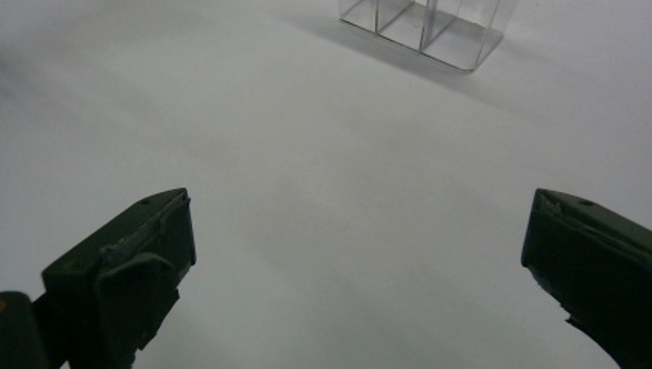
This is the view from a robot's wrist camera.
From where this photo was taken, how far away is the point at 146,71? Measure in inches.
11.1 inches
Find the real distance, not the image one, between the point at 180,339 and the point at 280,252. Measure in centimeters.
6.6 centimeters
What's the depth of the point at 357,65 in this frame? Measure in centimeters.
26.3 centimeters
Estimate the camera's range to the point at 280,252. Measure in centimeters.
18.8 centimeters
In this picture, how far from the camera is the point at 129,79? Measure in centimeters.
27.9 centimeters
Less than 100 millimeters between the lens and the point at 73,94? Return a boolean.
false
